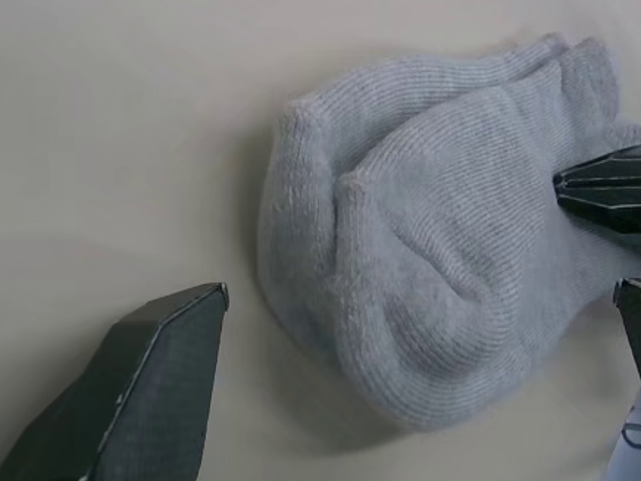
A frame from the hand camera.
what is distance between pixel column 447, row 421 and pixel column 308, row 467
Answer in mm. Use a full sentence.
The distance separating pixel column 447, row 421 and pixel column 308, row 467 is roughly 30 mm.

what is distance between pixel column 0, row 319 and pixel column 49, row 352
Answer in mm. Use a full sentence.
The distance separating pixel column 0, row 319 and pixel column 49, row 352 is roughly 8 mm.

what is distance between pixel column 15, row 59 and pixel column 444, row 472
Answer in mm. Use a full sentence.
The distance separating pixel column 15, row 59 and pixel column 444, row 472 is roughly 116 mm.

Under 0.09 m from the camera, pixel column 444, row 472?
Nope

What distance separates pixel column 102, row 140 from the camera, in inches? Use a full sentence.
Relative to the camera, pixel column 102, row 140 sits at a depth of 3.7 in.

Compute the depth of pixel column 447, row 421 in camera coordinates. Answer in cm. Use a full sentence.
Pixel column 447, row 421 is at a depth of 11.6 cm.

